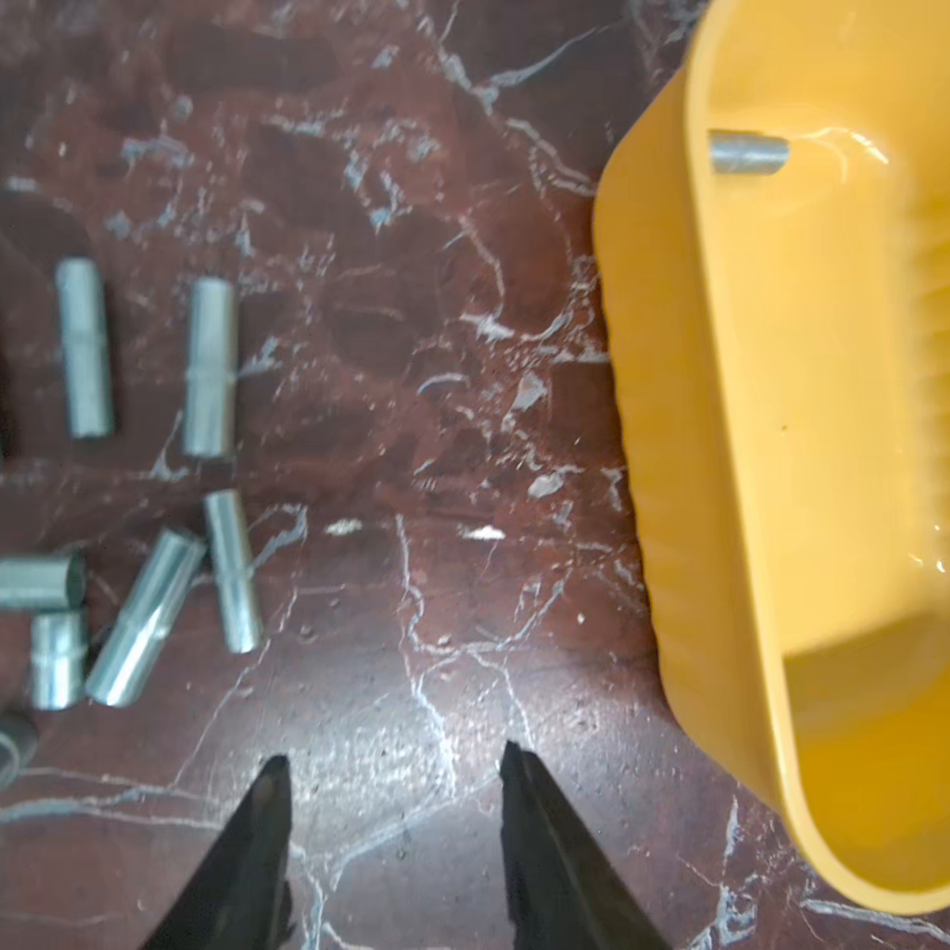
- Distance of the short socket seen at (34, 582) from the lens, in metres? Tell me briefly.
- Approximately 0.145 metres.
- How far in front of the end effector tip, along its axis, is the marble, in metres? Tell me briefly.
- Close to 0.139 metres.
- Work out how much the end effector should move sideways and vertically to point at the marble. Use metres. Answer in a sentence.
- Shift it 0.014 metres left and 0.096 metres up.
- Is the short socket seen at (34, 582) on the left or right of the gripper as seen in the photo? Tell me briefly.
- left
